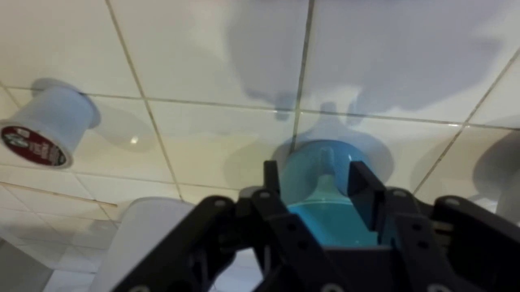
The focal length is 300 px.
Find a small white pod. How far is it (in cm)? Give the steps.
Pixel: (59, 113)
Edge pixels: (24, 159), (73, 87)
Size in pixels = √((73 - 24)² + (159 - 87)²) = 87 px
Actual size ≈ 6.0 cm
Distance from the camera = focal length × actual size / size in pixels = 300 × 6.0 / 87 = 20.7 cm
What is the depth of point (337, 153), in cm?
21.5
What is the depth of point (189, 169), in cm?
27.8
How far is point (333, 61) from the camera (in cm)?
17.6
